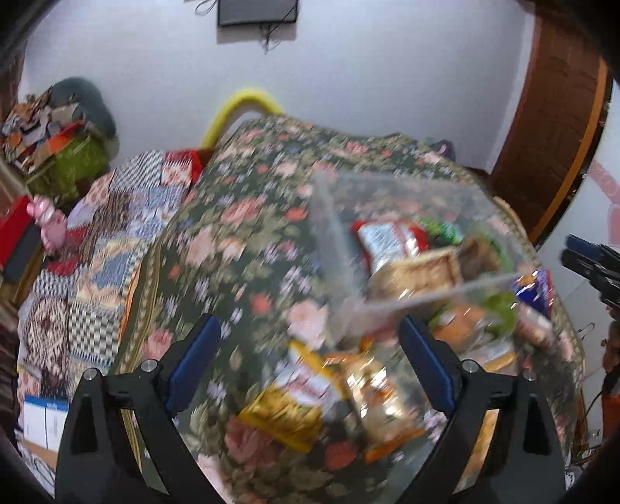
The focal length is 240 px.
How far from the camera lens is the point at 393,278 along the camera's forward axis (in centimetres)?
17.9

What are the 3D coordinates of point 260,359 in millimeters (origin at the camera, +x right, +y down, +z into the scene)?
(-44, 94, 188)

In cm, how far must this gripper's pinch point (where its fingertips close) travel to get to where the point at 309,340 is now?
9.1

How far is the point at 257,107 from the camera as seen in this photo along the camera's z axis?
44.96 inches

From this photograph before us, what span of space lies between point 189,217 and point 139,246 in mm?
278

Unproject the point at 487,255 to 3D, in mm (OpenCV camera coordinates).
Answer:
(197, 6, 214)

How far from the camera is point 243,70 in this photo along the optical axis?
3.159 feet

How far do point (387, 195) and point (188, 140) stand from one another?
1361 mm

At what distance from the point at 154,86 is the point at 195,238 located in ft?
4.16

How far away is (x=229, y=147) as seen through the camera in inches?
18.64

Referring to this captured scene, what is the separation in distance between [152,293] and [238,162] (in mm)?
290

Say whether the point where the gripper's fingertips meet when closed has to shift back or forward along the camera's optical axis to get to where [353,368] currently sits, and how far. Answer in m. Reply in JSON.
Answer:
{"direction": "forward", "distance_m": 0.043}

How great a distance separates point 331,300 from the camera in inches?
8.67

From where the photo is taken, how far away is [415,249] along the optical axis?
0.798 ft

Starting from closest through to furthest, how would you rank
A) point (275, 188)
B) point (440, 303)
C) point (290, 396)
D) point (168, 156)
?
point (290, 396), point (440, 303), point (275, 188), point (168, 156)

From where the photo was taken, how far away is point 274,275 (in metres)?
0.24

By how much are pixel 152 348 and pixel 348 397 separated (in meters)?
0.23

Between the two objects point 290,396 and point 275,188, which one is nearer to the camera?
point 290,396

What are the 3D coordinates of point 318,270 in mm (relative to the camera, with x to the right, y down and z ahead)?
(8, 22, 255)

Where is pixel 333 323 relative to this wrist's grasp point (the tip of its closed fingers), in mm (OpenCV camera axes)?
(20, 31, 80)

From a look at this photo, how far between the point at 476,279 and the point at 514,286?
0.204ft

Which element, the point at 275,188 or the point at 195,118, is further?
the point at 195,118

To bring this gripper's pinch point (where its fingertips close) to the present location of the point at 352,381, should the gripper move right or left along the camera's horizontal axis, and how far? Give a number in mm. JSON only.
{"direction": "right", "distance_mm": 33}

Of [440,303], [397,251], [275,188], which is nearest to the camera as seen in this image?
[440,303]

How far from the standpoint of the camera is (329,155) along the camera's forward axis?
447 millimetres

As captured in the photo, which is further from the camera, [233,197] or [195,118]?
[195,118]

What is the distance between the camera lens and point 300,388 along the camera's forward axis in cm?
15.5
